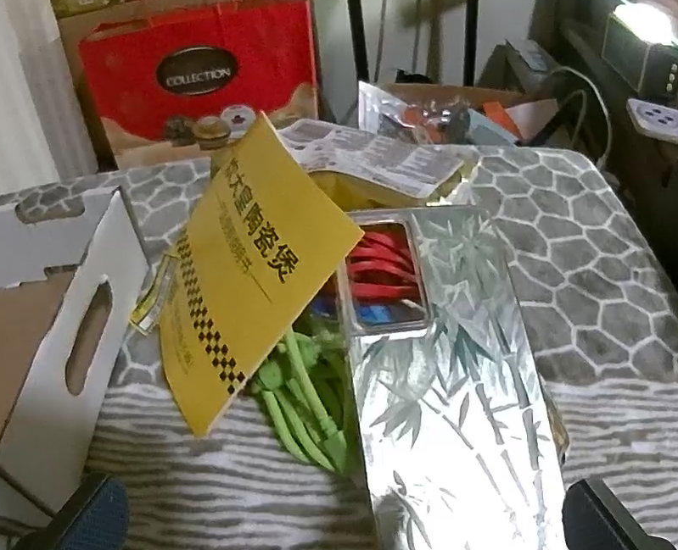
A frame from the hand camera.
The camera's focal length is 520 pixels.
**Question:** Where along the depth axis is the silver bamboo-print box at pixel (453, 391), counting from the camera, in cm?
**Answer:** Looks like 19.0 centimeters.

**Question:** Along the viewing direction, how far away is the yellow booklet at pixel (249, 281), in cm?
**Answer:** About 21.7 centimeters from the camera.

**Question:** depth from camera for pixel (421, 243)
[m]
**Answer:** Roughly 0.220 meters from the viewpoint.

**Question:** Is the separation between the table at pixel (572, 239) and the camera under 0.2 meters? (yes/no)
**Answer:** No.

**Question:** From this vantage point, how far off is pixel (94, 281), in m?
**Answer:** Roughly 0.240 meters.

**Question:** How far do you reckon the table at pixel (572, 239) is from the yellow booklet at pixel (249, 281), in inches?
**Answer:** Roughly 8.5 inches in a straight line.

